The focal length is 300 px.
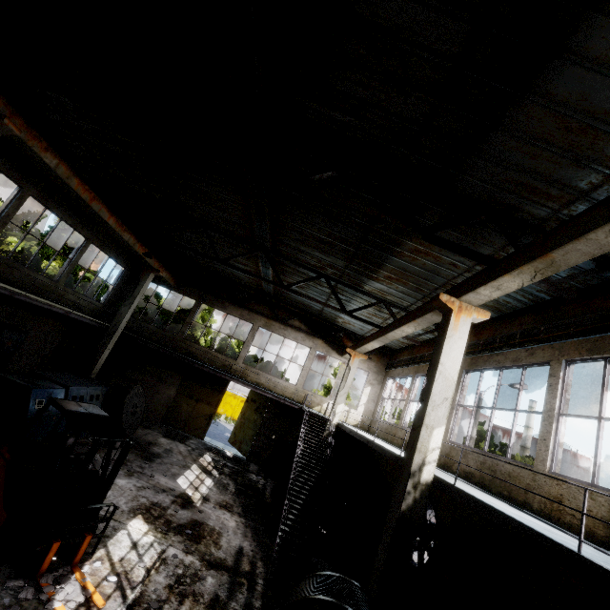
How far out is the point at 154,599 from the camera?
581cm

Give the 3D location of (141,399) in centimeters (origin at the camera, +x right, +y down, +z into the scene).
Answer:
(-752, 436, 1402)

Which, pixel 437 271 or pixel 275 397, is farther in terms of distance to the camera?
pixel 275 397

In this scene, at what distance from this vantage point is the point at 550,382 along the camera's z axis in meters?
7.47

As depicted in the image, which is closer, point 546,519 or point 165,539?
point 546,519

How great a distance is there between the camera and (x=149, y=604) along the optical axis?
5633mm

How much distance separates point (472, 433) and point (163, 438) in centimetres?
1630

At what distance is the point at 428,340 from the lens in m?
15.4

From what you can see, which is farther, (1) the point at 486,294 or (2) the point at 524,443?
(2) the point at 524,443

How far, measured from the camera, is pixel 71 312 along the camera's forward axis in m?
13.0

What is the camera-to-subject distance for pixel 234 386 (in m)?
39.3

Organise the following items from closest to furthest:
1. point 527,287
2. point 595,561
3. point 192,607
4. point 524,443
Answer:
1. point 595,561
2. point 192,607
3. point 527,287
4. point 524,443

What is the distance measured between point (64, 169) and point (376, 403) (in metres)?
18.8

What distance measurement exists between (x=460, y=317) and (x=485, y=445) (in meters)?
4.51

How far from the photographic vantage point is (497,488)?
25.4ft

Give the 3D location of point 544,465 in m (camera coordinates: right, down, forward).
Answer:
(5.31, 3.56, 6.76)

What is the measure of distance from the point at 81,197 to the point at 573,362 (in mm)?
15494

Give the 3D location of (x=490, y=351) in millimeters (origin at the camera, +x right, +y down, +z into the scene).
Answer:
(6130, 1529, 10086)

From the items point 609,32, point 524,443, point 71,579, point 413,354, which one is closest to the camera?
point 609,32

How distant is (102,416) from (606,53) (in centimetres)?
1068

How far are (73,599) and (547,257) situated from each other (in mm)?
9527

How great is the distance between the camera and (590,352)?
678 cm

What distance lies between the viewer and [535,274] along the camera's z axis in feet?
17.2
